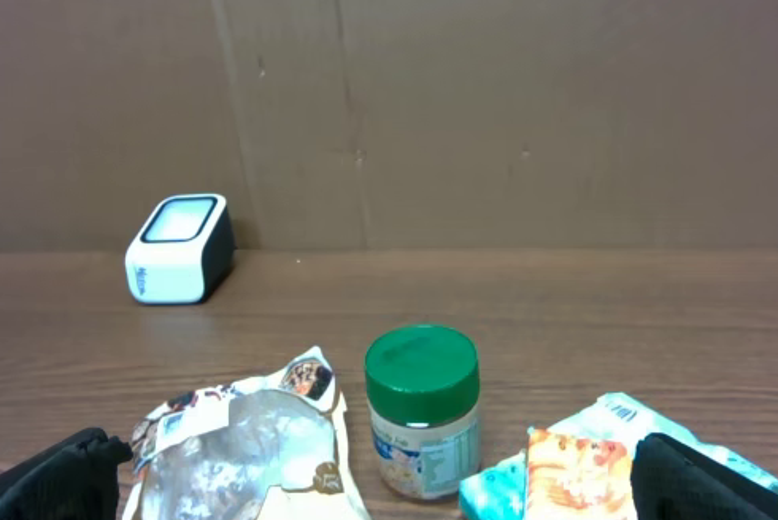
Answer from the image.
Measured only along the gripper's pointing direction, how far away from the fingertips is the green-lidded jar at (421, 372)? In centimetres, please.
16.3 cm
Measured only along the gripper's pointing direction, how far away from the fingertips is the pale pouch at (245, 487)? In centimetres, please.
14.1 cm
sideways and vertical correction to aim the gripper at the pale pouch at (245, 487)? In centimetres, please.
8.2 cm left and 16.3 cm down
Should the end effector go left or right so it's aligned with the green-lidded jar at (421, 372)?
right
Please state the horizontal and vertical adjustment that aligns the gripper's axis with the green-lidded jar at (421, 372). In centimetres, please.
1.8 cm right and 9.9 cm down
